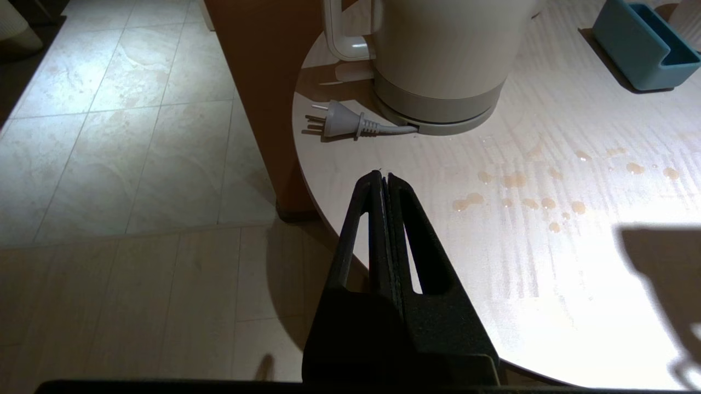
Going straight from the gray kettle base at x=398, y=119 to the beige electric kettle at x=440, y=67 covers 7.9 cm.
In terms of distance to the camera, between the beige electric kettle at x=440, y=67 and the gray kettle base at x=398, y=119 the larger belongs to the gray kettle base.
